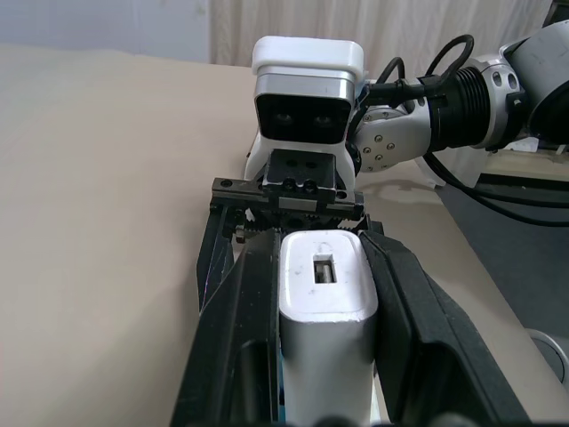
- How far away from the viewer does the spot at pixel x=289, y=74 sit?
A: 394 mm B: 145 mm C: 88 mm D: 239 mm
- B
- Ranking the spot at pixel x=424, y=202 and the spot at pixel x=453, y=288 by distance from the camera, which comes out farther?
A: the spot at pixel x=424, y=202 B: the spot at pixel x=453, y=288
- A
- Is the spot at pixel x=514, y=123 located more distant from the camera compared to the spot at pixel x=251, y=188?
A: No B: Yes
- B
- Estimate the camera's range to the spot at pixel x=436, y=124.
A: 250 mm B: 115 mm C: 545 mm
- A
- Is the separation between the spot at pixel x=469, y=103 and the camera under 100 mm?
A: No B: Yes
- A
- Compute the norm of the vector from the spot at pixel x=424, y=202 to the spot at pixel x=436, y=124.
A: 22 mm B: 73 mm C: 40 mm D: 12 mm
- B
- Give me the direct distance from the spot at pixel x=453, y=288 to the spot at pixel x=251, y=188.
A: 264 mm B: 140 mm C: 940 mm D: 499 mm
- B
